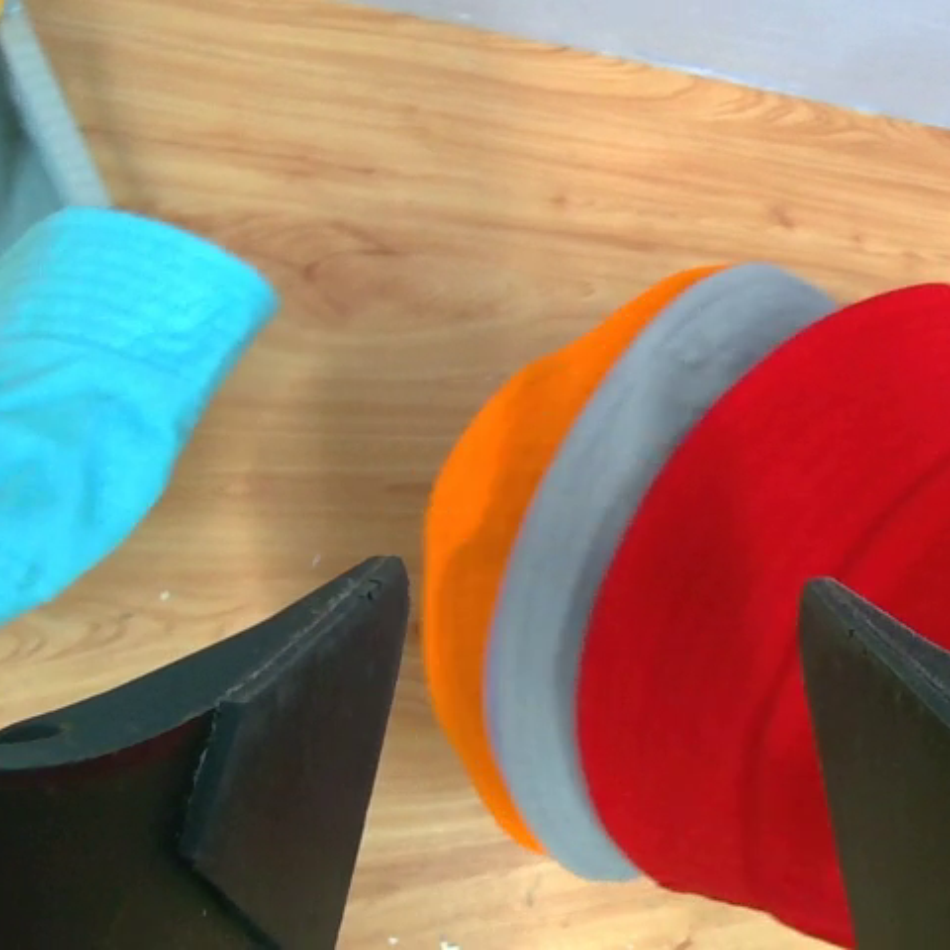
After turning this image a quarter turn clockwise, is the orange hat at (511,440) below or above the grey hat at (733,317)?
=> above
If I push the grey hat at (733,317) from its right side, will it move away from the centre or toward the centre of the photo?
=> toward the centre
